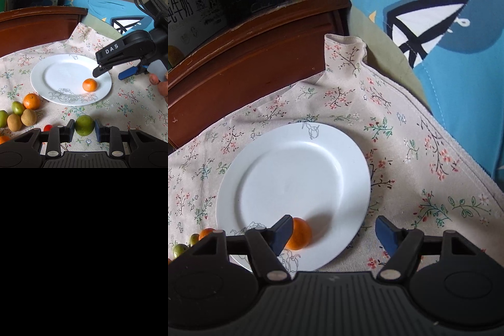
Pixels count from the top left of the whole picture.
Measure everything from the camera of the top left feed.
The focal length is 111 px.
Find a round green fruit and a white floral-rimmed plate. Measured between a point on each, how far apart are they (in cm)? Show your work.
Round green fruit: pixel (84, 127), depth: about 13.9 cm
White floral-rimmed plate: pixel (56, 75), depth: about 27.0 cm
Difference in the image plane: about 11.6 cm
Depth difference = 27.0 - 13.9 = 13.1 cm
Straight-line distance = sqrt(difference in the image plane^2 + depth difference^2) = sqrt(11.6^2 + 13.1^2) = 17.5 cm
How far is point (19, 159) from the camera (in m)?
0.047
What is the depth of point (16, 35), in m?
0.278
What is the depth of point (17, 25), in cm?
25.4
